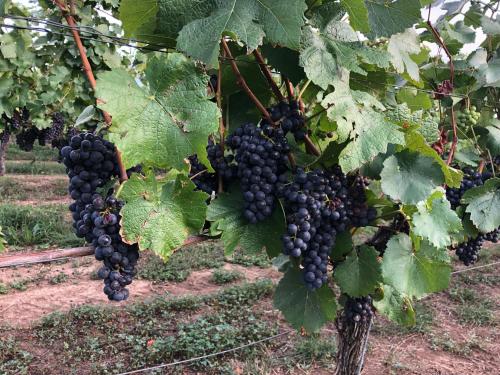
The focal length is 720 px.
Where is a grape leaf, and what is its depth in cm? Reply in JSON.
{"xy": [160, 113], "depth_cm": 82.1}
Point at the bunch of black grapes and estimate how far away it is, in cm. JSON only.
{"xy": [99, 209], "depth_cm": 85.1}
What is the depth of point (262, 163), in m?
0.875
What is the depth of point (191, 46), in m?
0.783
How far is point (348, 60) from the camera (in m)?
0.852
